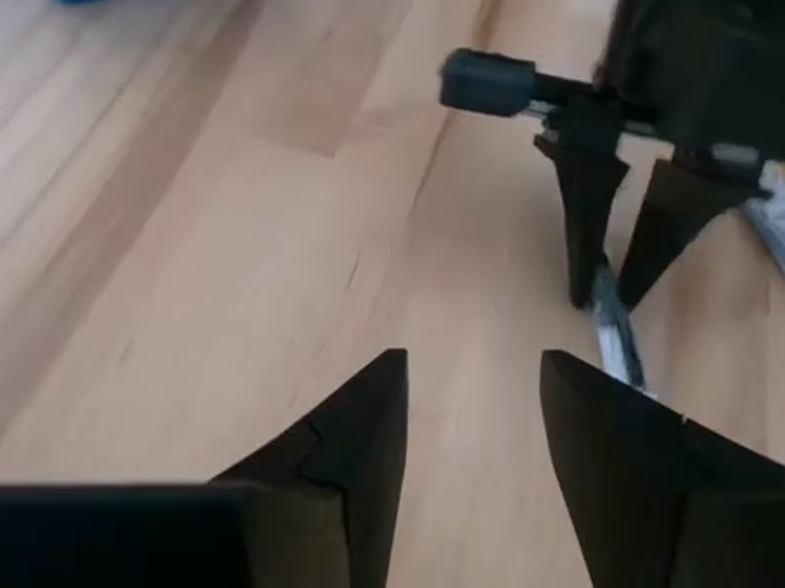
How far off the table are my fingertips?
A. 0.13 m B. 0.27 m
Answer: A. 0.13 m
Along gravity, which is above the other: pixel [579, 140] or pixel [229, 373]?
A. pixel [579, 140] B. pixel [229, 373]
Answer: A. pixel [579, 140]
